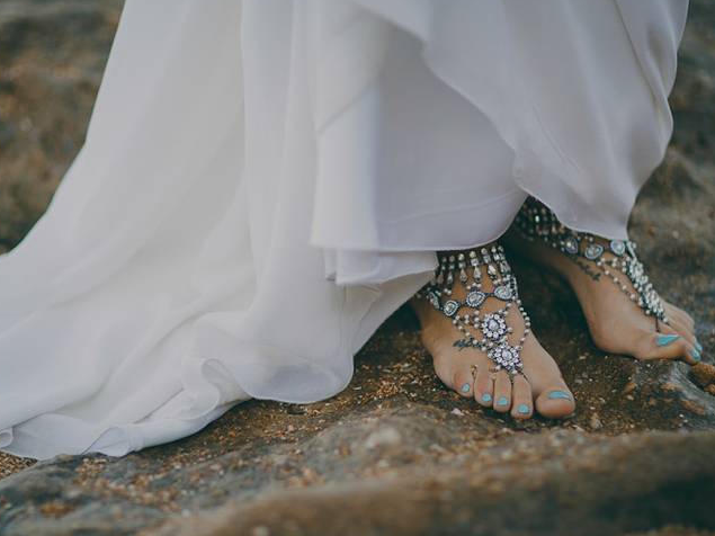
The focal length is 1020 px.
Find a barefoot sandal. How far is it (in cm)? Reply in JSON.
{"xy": [593, 256], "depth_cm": 88.9}
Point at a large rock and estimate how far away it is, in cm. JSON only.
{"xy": [364, 508], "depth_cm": 62.8}
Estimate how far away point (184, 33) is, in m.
0.882
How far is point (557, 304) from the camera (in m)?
0.934
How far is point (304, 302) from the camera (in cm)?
80.9
